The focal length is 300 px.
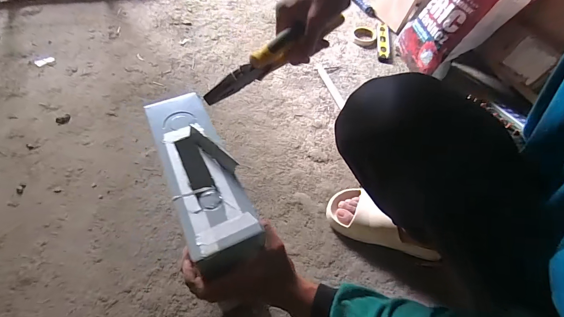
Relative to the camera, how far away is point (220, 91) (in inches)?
14.24

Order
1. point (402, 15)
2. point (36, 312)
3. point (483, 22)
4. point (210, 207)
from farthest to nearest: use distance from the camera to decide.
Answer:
point (402, 15), point (483, 22), point (36, 312), point (210, 207)

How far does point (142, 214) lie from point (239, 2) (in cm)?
92.0

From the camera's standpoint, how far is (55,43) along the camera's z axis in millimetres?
955

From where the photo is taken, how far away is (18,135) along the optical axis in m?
0.74

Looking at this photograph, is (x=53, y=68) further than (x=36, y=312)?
Yes

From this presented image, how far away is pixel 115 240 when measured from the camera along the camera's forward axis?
0.61m

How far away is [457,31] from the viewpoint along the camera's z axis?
79.8cm

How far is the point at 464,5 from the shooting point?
2.505 feet

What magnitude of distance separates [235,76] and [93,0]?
110.8cm

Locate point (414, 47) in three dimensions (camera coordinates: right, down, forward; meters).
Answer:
(0.406, -0.341, 0.904)

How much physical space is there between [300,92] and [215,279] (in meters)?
0.67

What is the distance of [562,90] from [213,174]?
0.35 metres

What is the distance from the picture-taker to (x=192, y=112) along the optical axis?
42.5cm

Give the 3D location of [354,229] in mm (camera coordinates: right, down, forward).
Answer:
(149, 145, 609)

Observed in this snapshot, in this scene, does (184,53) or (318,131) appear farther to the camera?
(184,53)

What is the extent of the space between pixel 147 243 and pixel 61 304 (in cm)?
16.7

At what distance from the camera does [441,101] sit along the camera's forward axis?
0.32 m

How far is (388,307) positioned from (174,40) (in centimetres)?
100.3

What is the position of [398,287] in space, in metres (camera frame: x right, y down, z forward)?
(0.235, 0.259, 0.595)

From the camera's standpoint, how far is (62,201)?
652mm

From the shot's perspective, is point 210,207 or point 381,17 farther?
point 381,17

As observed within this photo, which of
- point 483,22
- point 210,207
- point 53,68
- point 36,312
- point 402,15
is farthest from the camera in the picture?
point 402,15
